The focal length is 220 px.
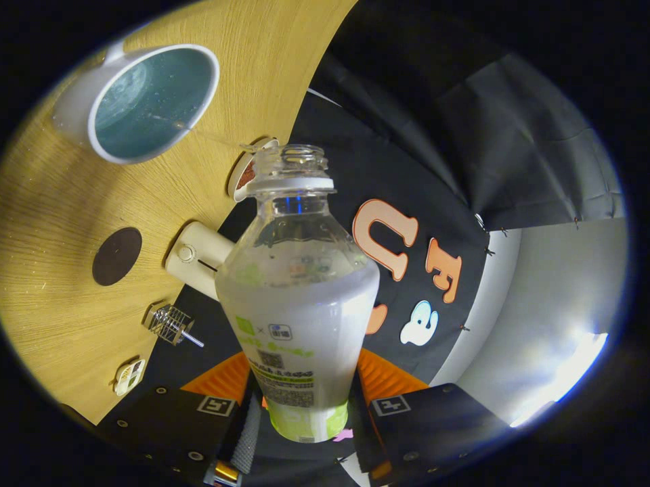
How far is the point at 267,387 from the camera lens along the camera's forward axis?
0.278ft

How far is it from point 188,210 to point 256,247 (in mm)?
474

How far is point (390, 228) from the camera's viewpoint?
865 mm

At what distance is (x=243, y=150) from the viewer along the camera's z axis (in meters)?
0.497

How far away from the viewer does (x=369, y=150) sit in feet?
2.919

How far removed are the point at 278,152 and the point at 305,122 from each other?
0.916 metres

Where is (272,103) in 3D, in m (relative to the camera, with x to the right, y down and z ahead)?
(-0.119, -0.401, 0.435)

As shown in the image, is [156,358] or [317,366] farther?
[156,358]

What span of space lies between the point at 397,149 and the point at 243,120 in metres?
0.803

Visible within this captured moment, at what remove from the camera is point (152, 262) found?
39.2cm

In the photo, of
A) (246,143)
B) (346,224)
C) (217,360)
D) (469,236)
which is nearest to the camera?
(246,143)

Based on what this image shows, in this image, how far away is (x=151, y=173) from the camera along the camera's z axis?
242mm

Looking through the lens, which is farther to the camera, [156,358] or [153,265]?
[156,358]

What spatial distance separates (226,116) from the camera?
0.324 metres

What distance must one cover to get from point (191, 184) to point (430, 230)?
962 mm

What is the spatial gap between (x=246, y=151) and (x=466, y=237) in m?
1.197

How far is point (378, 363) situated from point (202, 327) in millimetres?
650

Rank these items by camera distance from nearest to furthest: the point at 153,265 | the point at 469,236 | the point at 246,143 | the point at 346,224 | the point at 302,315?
the point at 302,315 → the point at 153,265 → the point at 246,143 → the point at 346,224 → the point at 469,236

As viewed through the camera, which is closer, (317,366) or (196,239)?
(317,366)

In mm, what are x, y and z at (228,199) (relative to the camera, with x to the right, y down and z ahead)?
(-294, -158, 628)

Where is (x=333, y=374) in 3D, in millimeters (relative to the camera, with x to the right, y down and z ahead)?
(5, 63, 79)

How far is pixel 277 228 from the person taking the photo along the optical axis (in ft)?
0.258

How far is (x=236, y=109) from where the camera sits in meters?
0.335
